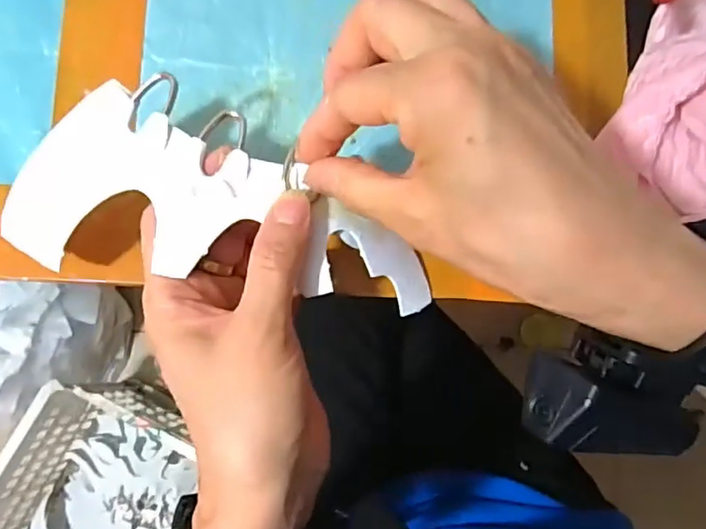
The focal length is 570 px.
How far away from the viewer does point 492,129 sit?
0.538 feet

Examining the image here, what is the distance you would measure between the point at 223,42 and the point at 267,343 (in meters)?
0.181

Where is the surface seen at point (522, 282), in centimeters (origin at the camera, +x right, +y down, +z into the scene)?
(5.4, 0.6, 17.8)

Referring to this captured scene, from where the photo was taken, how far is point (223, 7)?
1.027ft

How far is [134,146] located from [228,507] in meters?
0.149

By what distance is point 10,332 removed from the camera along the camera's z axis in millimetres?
828

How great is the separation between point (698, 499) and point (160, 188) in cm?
100.3

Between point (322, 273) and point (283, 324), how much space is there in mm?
34

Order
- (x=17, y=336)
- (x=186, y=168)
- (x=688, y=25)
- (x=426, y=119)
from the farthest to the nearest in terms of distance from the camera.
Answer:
(x=17, y=336) → (x=688, y=25) → (x=186, y=168) → (x=426, y=119)

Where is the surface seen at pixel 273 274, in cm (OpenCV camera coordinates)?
(-3.0, 0.4, 22.1)

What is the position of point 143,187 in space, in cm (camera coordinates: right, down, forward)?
(-8.6, -3.2, 23.9)

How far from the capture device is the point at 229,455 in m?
0.214

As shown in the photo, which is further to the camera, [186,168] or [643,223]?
[186,168]

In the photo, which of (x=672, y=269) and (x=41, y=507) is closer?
(x=672, y=269)

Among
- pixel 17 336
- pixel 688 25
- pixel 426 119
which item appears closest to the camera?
pixel 426 119

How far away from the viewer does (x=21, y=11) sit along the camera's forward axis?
1.018 feet

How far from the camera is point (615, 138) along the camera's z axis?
11.29 inches

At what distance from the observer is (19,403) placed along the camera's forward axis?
84.9 centimetres

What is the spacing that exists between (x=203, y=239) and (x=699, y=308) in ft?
0.594

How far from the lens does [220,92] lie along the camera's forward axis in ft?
1.001

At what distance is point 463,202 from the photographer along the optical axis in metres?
0.176

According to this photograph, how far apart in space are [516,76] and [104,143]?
0.554ft

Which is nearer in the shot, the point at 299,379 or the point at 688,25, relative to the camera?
the point at 299,379
